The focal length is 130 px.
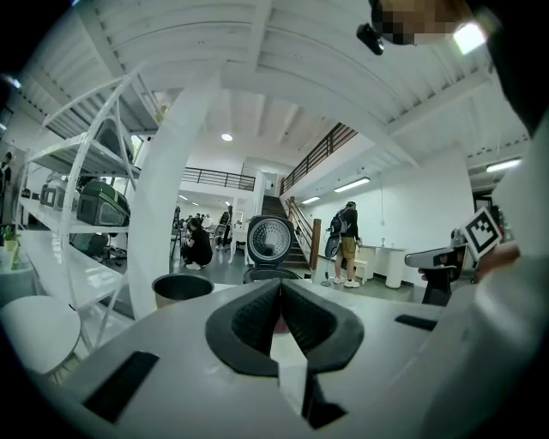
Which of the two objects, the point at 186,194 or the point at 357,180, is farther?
the point at 186,194

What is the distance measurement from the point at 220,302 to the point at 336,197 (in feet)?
15.126

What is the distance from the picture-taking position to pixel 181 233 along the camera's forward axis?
8.250 feet

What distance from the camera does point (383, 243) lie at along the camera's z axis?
94.23 inches

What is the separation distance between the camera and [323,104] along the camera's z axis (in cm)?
121.1

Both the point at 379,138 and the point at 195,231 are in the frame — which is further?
the point at 195,231

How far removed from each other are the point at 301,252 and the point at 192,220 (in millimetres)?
2802

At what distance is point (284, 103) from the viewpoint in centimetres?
383.4

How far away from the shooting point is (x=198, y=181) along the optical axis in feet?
18.273

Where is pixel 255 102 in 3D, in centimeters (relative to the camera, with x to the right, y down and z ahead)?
(-85.6, -439.0, 391.2)

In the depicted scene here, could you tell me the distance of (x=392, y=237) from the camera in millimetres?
2230

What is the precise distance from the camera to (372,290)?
179.9 centimetres

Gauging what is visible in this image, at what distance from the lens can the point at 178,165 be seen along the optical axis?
804mm

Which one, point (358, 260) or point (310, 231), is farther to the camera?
point (310, 231)

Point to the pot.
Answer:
(182, 288)

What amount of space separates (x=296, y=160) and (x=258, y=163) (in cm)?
200.2

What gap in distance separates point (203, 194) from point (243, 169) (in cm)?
230.5

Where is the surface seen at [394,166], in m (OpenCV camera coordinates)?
(2.723, -1.190, 2.293)
